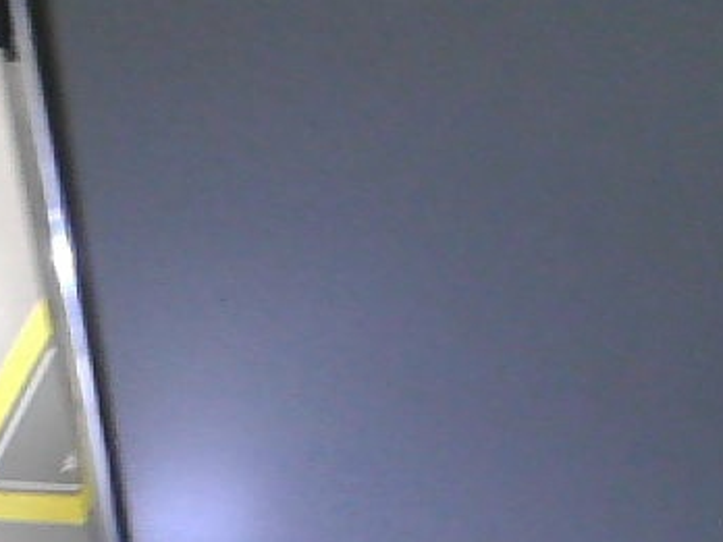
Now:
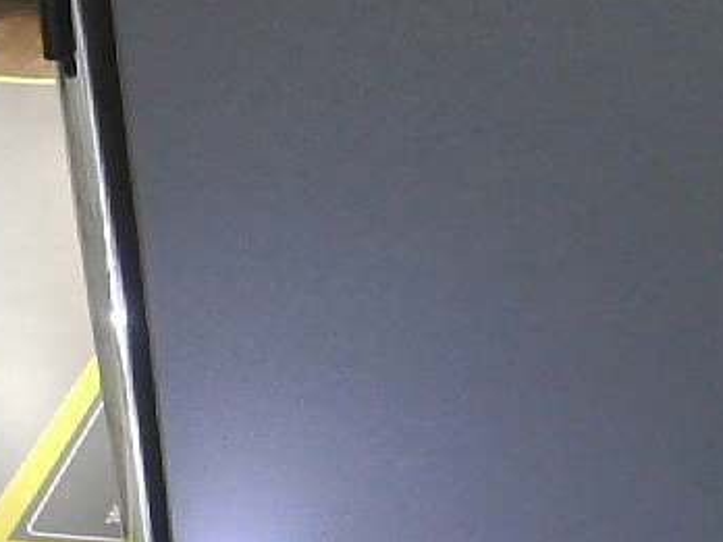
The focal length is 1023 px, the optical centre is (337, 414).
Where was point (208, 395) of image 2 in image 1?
[157, 427]
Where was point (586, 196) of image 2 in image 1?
[520, 245]
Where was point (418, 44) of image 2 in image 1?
[351, 107]
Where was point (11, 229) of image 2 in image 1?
out of view
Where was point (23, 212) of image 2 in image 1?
out of view
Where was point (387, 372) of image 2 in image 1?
[331, 405]
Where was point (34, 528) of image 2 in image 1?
out of view
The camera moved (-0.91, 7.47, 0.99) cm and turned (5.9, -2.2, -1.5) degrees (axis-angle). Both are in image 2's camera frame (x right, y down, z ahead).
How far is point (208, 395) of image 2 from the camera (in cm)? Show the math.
Same point in image 1: (157, 427)
Lens distortion: small
With the camera's turn undone = (157, 427) rotated by (-5.9, 2.2, 1.5) degrees = (195, 528)
Disparity in y = 528 − 395 = 133 px
Pixels from centre = 528 − 414 = 114 px
Depth = (focal length × move down − pixels from centre × move ahead) ÷ disparity = (1023 × 7.47 − 114 × 0.99) ÷ 133 = (7641.81 − 112.86) ÷ 133 = 7528.95 ÷ 133 = 56.6 cm
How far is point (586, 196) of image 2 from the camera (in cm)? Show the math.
Same point in image 1: (520, 245)
Lens distortion: small
With the camera's turn undone = (520, 245) rotated by (-5.9, 2.2, 1.5) degrees = (562, 356)
Disparity in y = 356 − 196 = 160 px
Pixels from centre = 356 − 414 = -58 px
Depth = (focal length × move down − pixels from centre × move ahead) ÷ disparity = (1023 × 7.47 − (-58) × 0.99) ÷ 160 = (7641.81 − (-57.42)) ÷ 160 = 7699.23 ÷ 160 = 48.1 cm
